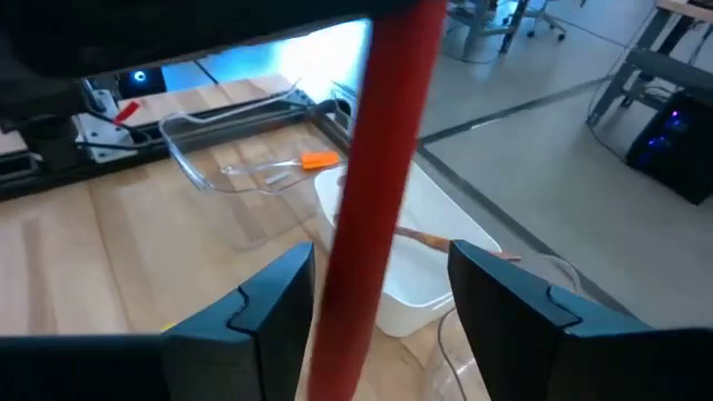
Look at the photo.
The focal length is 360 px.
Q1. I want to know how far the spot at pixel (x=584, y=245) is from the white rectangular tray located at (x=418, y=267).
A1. approx. 1.69 meters

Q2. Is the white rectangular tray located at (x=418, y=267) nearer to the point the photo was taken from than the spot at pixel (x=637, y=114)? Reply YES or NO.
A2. YES

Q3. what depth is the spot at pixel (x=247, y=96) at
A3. approx. 0.67 meters

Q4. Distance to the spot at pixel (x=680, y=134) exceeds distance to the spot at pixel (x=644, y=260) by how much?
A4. approx. 0.34 meters

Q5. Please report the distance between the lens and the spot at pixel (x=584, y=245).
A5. approx. 1.76 meters

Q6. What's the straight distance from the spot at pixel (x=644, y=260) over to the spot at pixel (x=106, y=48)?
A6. approx. 2.22 meters

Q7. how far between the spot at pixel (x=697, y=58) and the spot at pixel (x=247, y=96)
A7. approx. 3.39 meters

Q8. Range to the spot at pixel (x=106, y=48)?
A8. approx. 0.06 meters

